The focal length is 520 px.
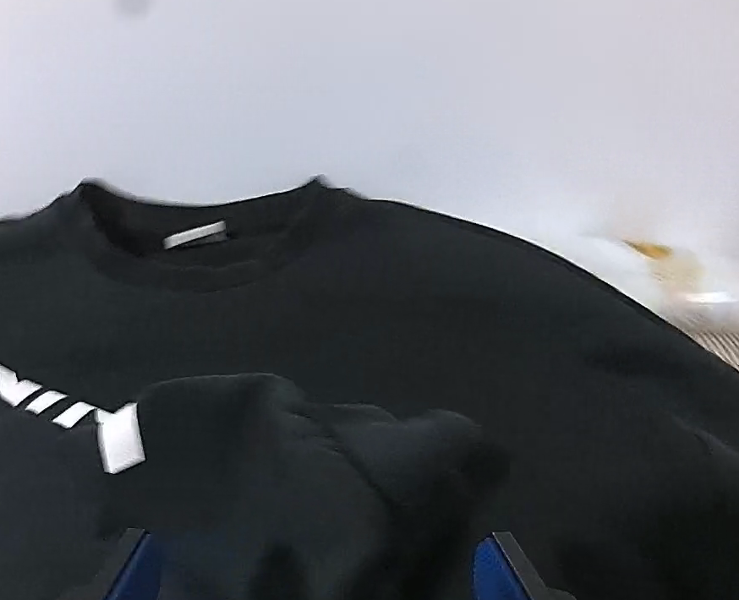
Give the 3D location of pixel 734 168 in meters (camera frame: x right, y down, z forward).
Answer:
(0.307, -0.126, 0.357)

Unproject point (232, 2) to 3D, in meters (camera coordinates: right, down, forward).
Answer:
(-0.078, -0.190, 0.282)

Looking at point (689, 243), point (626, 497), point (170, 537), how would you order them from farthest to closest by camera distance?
point (689, 243) > point (626, 497) > point (170, 537)

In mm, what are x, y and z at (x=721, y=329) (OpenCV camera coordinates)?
(278, 8, 346)

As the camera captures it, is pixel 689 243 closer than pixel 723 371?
No

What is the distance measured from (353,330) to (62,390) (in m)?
0.163

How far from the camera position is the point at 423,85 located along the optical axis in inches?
12.63

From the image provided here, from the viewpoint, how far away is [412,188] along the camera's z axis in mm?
353

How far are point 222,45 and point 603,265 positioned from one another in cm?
28.6

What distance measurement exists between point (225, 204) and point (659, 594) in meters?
0.327

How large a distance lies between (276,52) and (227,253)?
0.133 m

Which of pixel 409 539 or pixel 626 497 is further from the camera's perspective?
pixel 626 497

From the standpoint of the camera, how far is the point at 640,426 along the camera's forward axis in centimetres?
23.3

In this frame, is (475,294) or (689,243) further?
(689,243)

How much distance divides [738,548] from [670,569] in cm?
3.2

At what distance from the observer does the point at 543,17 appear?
300 mm

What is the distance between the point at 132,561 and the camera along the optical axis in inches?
3.28

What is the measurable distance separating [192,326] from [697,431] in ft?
0.898

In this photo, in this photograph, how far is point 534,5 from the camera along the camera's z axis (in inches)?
11.64

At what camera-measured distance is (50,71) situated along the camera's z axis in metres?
0.283

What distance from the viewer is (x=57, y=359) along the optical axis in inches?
10.26

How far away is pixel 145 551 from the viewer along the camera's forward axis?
0.089 m

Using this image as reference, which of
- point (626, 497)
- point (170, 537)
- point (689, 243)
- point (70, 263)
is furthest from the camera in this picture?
point (689, 243)
